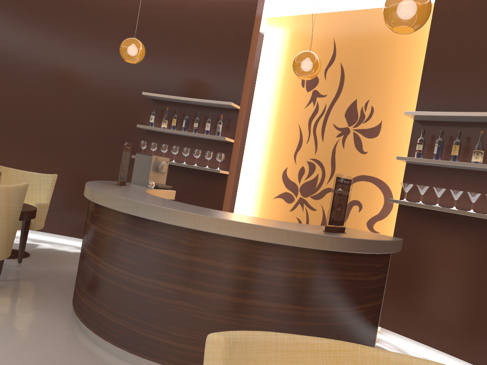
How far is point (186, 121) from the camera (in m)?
5.638
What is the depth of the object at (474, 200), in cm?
372.5
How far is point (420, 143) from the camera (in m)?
4.056
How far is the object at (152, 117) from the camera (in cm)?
579.4
